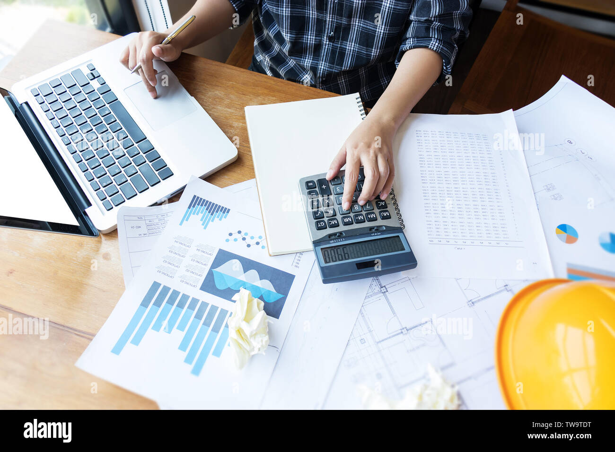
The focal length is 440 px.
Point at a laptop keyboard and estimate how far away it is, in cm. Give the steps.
Position in the image: (101, 136)
Edges: (57, 79), (142, 192)
Size in pixels = sqrt((142 - 57)^2 + (192 - 79)^2) = 141 px
Actual size: about 23.7 cm
Depth = focal length * actual size / size in pixels = 440 * 23.7 / 141 = 74.0 cm
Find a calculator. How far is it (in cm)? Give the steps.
Position in the image: (353, 232)
Edges: (299, 181), (397, 271)
Size in pixels = sqrt((397 - 299)^2 + (271 - 181)^2) = 133 px
Actual size: about 20.5 cm
Depth = focal length * actual size / size in pixels = 440 * 20.5 / 133 = 67.8 cm
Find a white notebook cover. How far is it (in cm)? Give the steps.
Position in the image: (294, 159)
Edges: (268, 252), (314, 99)
Size in pixels = sqrt((314 - 268)^2 + (252 - 99)^2) = 160 px
Actual size: about 27.1 cm
Depth = focal length * actual size / size in pixels = 440 * 27.1 / 160 = 74.5 cm
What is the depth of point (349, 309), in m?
0.650
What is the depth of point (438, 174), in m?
0.746
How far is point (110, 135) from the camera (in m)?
0.743
